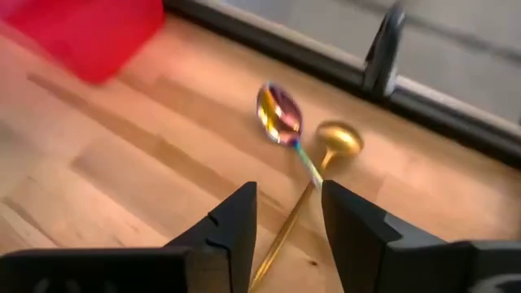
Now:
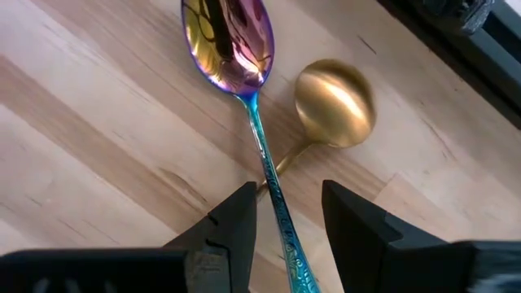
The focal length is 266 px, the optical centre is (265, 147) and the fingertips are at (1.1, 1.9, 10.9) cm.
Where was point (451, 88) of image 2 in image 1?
[400, 124]
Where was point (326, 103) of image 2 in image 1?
[334, 137]
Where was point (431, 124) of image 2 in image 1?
[392, 141]
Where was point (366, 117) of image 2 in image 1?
[357, 142]
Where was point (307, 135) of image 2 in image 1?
[329, 154]
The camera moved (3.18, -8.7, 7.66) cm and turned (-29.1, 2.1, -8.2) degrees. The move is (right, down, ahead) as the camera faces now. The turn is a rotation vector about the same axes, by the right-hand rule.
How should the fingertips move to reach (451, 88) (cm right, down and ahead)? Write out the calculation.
Same point in image 1: (400, 124)
Lens distortion: small
With the camera's turn undone = (400, 124) rotated by (29.1, -2.1, 8.2) degrees = (423, -5)
Parallax in y = -5 - 88 = -93 px
Pixels from centre = -5 - 147 = -152 px
Depth = (focal length · move down - pixels from centre · move ahead) / parallax = (266 · (-8.7) - (-152) · 7.66) / (-93) = (-2314.2 - (-1164.32)) / (-93) = -1149.88 / (-93) = 12.4 cm
Right of the camera = (x - centre x) · depth / focal length = (451 - 265) · 12.4 / 266 = 8.7 cm
Down from the camera = (y - centre y) · depth / focal length = (88 - 147) · 12.4 / 266 = -2.8 cm
Offset = (right, down, depth) - fingertips = (8.7, -2.8, 12.4) - (1.1, 1.9, 10.9) = (7.6, -4.7, 1.5) cm
Between the fingers? no
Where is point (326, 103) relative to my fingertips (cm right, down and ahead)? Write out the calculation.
Same point in image 1: (334, 137)
Lens distortion: small
With the camera's turn undone = (334, 137) rotated by (29.1, -2.1, 8.2) degrees = (345, -1)
Parallax in y = -1 - 103 = -104 px
Pixels from centre = -1 - 147 = -148 px
Depth = (focal length · move down - pixels from centre · move ahead) / parallax = (266 · (-8.7) - (-148) · 7.66) / (-104) = (-2314.2 - (-1133.68)) / (-104) = -1180.52 / (-104) = 11.4 cm
Right of the camera = (x - centre x) · depth / focal length = (326 - 265) · 11.4 / 266 = 2.6 cm
Down from the camera = (y - centre y) · depth / focal length = (103 - 147) · 11.4 / 266 = -1.9 cm
Offset = (right, down, depth) - fingertips = (2.6, -1.9, 11.4) - (1.1, 1.9, 10.9) = (1.5, -3.8, 0.5) cm
Between the fingers? no
